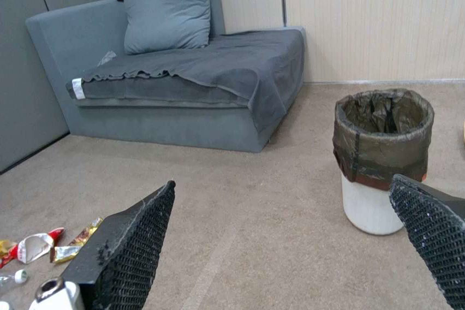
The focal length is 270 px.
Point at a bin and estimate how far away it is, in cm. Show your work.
Pixel: (381, 155)
Opposite edges: (335, 158), (428, 164)
Apparent size = √((428 - 335)² + (164 - 158)²) = 93 px
Actual size ≈ 23.5 cm
Distance = focal length · actual size / apparent size = 270 · 23.5 / 93 = 68.2 cm
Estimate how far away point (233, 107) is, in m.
1.15
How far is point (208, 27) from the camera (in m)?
1.60
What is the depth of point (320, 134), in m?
1.26
